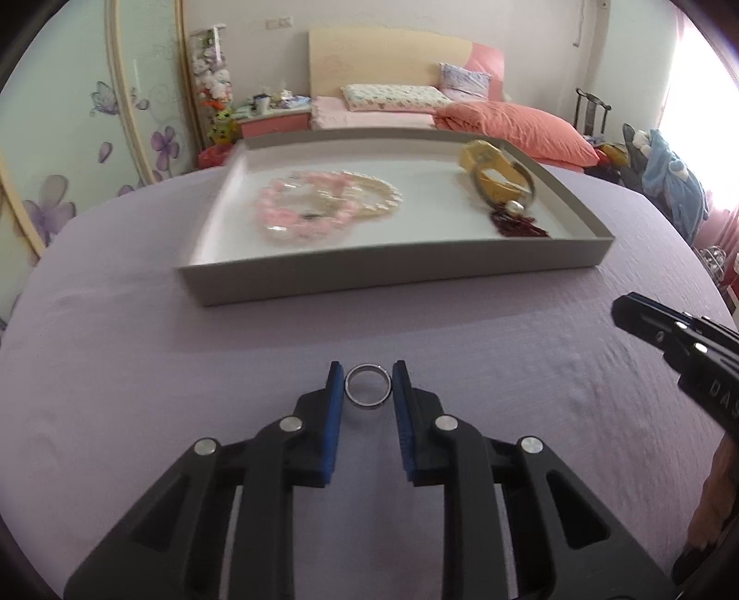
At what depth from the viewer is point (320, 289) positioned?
163mm

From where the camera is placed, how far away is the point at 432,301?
0.549 ft

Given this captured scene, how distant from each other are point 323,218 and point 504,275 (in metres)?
0.135

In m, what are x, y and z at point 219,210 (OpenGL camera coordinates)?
(-0.120, 0.073, -0.198)

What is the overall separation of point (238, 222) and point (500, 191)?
0.235 m

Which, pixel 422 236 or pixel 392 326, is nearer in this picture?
pixel 392 326

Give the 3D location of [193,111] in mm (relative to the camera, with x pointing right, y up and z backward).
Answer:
(-1246, 1355, -1394)

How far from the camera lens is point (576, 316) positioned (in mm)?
164

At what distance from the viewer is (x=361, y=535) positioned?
8.9 centimetres

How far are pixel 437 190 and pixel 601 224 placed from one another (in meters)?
0.163

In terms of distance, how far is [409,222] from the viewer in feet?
0.701

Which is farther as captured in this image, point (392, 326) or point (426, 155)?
point (426, 155)

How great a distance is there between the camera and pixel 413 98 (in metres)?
1.379

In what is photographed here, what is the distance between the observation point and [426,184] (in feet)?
0.832

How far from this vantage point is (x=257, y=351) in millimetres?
142

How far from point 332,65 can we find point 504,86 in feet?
4.744

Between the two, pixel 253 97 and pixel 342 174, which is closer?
pixel 342 174

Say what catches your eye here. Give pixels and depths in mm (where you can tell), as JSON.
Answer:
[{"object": "grey tray", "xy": [397, 273], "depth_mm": 163}, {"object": "silver ring", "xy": [367, 393]}]
